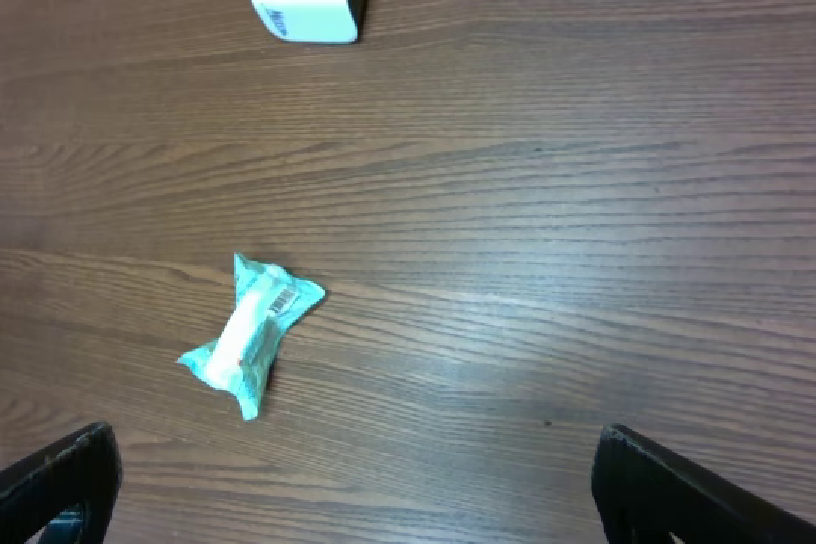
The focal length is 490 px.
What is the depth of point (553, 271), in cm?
35.7
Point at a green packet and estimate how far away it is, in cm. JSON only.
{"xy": [231, 360], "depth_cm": 38.4}
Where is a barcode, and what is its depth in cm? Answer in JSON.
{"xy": [286, 296], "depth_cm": 39.6}
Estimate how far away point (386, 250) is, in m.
0.403
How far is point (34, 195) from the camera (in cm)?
55.5
